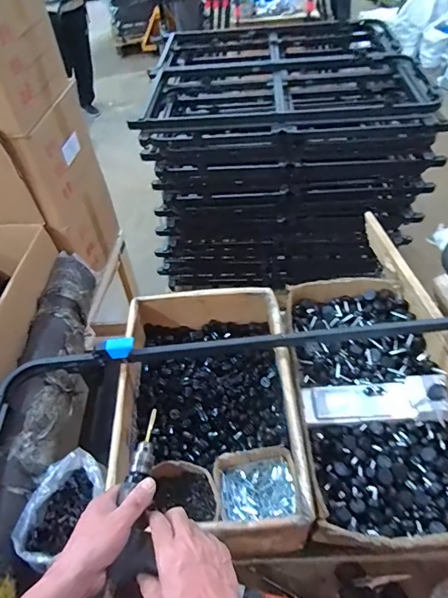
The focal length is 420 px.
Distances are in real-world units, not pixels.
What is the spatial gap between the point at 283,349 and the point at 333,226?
1082 millimetres

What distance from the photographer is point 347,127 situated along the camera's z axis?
1.452 meters

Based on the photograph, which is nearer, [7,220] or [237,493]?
[237,493]

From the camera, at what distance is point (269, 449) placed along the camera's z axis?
33.06 inches

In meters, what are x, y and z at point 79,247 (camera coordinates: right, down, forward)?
(-0.413, -0.146, 1.194)

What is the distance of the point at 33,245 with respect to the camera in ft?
3.559

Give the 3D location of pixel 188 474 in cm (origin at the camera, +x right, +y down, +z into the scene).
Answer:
(-7.1, 35.6, 84.8)

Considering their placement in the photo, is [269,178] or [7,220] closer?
[7,220]

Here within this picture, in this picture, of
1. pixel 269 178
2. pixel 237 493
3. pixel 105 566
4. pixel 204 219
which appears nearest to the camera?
pixel 105 566

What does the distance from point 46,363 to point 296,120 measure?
112.6 cm

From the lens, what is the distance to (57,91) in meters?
1.064

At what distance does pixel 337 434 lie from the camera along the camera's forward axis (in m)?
0.866

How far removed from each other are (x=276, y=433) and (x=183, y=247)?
3.940 ft

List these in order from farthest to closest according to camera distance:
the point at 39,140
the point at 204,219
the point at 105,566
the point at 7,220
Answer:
the point at 204,219
the point at 7,220
the point at 39,140
the point at 105,566

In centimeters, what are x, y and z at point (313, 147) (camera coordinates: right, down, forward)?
(31.2, -53.0, 146.2)

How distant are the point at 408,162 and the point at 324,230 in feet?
1.359

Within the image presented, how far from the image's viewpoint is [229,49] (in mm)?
2241

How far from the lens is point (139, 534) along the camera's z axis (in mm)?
537

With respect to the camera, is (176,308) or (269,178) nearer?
(176,308)

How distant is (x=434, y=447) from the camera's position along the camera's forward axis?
2.797ft

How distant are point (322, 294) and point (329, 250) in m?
0.902

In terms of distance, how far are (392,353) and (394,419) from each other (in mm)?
175

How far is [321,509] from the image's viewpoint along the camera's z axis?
710 mm
